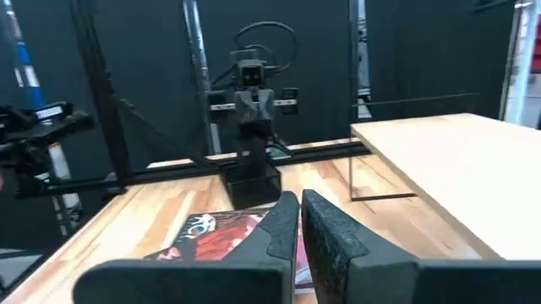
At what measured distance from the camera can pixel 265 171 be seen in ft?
1.819

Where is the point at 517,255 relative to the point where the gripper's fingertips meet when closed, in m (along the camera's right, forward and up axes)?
(0.120, 0.036, -0.036)

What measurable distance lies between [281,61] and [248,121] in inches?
37.62

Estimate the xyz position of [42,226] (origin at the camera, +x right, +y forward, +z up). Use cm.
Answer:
(-138.5, 163.3, -43.8)

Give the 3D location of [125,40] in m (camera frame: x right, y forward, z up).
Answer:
(-0.728, 1.346, 0.560)

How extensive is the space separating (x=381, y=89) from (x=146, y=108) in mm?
1286

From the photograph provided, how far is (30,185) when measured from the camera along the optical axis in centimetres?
69.5

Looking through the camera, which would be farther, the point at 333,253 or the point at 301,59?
the point at 301,59

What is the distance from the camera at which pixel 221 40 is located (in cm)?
138.1

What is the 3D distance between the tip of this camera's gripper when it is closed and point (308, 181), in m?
0.528

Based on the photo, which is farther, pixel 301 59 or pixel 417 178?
pixel 301 59

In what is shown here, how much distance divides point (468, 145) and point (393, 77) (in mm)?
1337

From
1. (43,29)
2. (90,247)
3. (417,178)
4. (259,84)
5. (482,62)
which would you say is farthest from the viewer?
(482,62)

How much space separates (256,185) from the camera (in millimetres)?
526

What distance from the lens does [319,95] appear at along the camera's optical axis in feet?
4.913

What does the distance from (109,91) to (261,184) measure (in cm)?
43.2

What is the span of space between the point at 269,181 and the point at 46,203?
1.703 m

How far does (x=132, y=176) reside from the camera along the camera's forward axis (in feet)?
2.383

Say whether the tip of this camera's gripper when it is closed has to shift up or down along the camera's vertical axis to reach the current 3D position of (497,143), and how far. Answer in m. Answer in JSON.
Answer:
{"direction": "up", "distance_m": 0.030}

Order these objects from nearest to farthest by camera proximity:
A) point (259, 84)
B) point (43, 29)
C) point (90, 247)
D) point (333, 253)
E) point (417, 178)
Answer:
point (333, 253) < point (417, 178) < point (90, 247) < point (259, 84) < point (43, 29)

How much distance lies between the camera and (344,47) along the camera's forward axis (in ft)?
4.734

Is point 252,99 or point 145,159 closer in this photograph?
point 252,99

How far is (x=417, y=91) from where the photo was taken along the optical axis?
152.1 cm

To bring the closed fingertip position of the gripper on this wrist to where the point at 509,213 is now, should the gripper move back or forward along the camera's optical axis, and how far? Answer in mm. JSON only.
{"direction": "forward", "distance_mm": 72}

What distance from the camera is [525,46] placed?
4.555ft

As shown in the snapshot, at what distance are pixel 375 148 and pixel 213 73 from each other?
124.2 cm

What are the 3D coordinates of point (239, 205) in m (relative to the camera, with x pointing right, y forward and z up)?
(-0.063, 0.525, -0.099)
